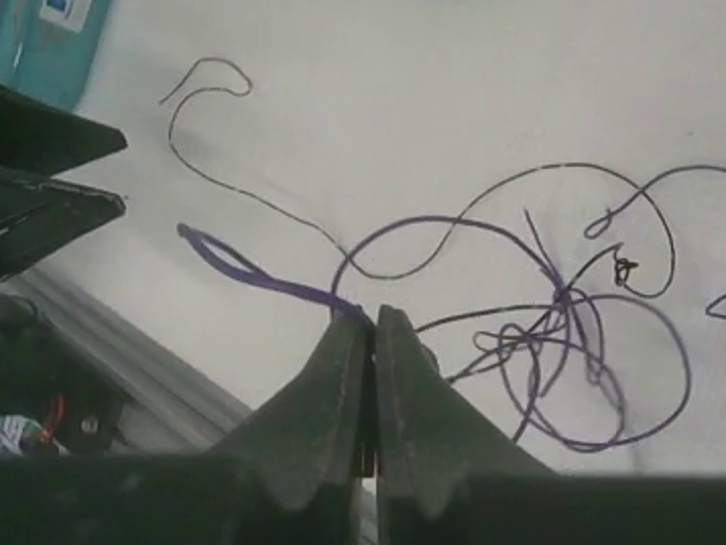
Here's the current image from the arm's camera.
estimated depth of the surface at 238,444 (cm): 8
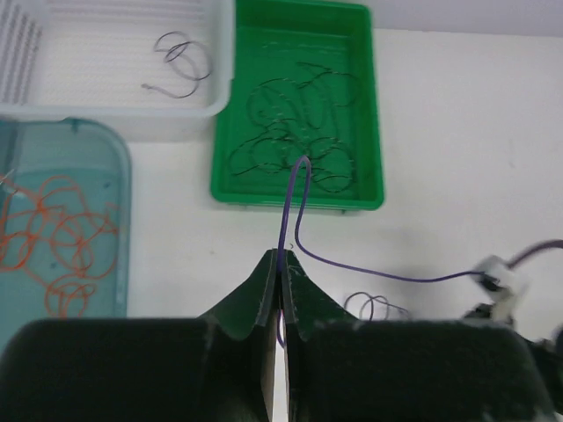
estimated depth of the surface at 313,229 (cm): 53
